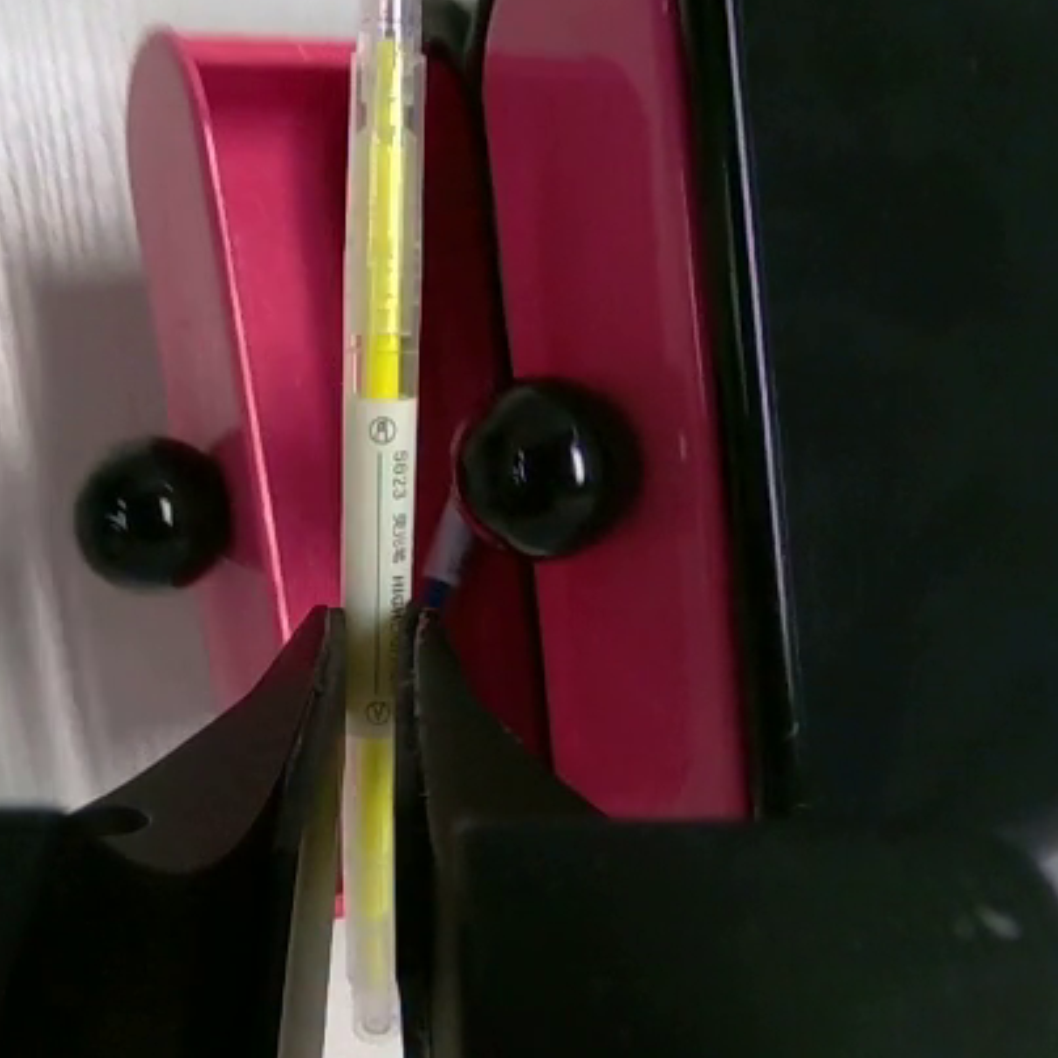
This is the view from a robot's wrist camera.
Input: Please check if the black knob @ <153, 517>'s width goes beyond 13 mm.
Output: yes
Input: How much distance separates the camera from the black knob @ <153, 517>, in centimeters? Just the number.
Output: 19
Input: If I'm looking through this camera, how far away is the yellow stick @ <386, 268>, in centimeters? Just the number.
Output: 14
